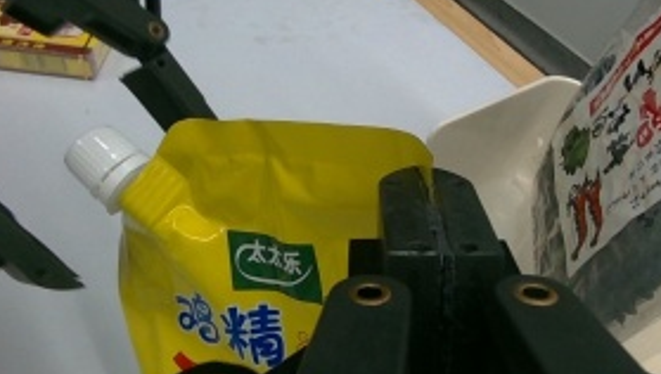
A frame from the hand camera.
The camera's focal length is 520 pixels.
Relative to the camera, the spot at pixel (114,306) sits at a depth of 12 inches.
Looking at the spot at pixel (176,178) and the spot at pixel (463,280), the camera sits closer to the spot at pixel (463,280).
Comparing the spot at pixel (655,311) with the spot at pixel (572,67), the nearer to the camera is the spot at pixel (655,311).
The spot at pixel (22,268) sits 6 inches from the camera.
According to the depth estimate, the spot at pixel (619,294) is 8 inches from the camera.
